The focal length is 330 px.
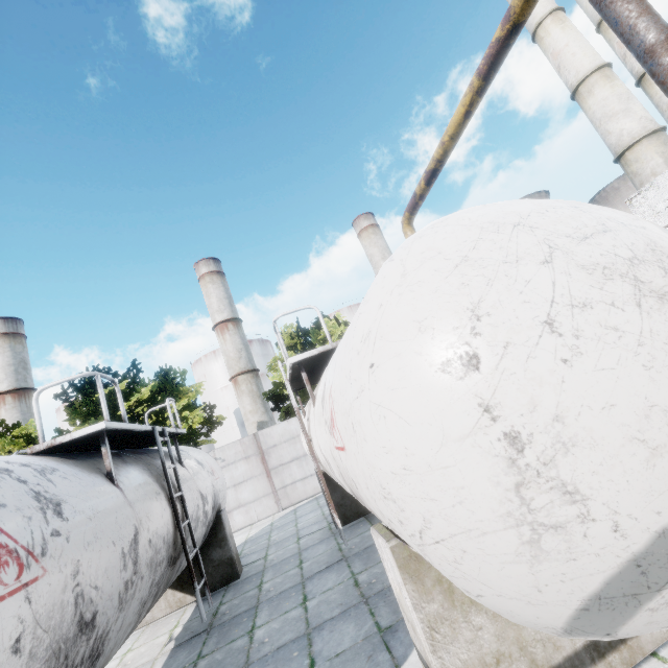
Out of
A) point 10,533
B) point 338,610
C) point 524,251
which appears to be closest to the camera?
point 524,251

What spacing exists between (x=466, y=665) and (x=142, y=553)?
4111 millimetres

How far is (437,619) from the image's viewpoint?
276cm

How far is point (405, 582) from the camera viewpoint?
110 inches

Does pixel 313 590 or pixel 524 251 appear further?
pixel 313 590

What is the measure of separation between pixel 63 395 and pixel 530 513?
20.1 meters

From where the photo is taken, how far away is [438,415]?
1.83 m

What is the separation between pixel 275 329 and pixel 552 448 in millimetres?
5043

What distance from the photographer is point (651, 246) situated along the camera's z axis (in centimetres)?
188

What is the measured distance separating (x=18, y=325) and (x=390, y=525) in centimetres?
8390

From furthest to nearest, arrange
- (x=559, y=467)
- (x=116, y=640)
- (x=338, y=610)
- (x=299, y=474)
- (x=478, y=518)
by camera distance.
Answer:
(x=299, y=474) > (x=338, y=610) > (x=116, y=640) > (x=478, y=518) > (x=559, y=467)

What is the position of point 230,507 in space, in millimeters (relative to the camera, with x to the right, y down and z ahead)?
(-4715, 7890, 15164)

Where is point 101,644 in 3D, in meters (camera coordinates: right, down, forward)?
(-2.49, 3.33, 3.58)

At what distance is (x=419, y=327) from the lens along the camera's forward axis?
79.4 inches

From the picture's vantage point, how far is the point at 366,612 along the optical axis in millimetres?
5180

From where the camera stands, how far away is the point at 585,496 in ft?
5.11

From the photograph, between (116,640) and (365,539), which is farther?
(365,539)

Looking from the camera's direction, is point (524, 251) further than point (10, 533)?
No

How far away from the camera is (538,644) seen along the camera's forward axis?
280 centimetres

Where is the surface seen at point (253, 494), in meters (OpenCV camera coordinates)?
(-3.74, 7.42, 15.46)

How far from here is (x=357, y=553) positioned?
7.43 m

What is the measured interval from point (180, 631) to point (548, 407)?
9.28m

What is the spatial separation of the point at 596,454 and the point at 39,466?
538 cm
